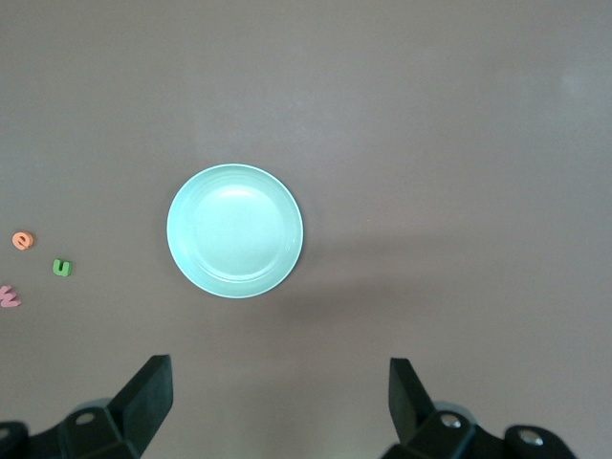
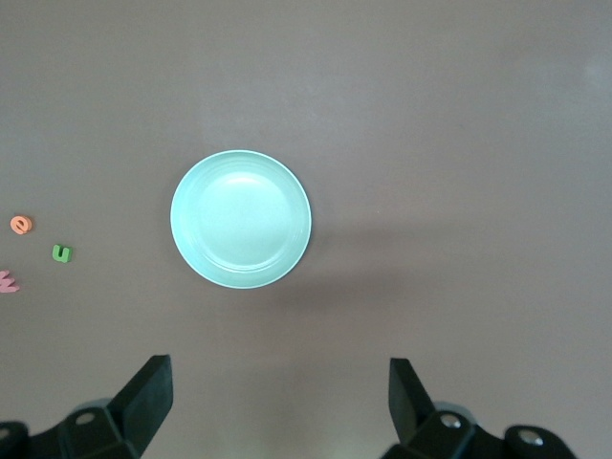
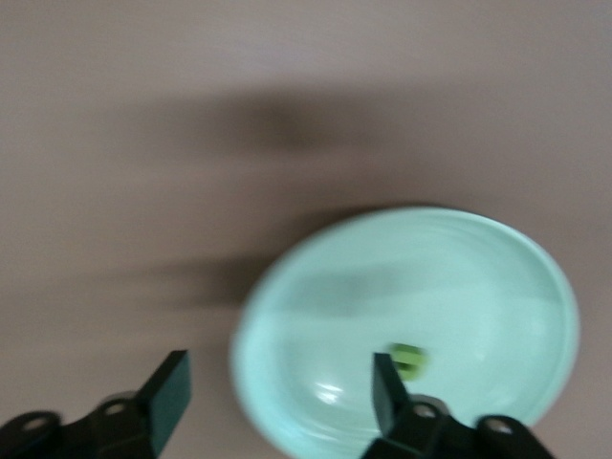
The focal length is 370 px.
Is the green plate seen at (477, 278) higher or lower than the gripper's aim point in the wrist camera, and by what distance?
up 1.0 in
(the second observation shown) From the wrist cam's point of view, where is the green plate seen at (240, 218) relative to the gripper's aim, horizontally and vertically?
left 3.3 in / up 1.3 in
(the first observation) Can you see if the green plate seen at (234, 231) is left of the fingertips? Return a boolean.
true
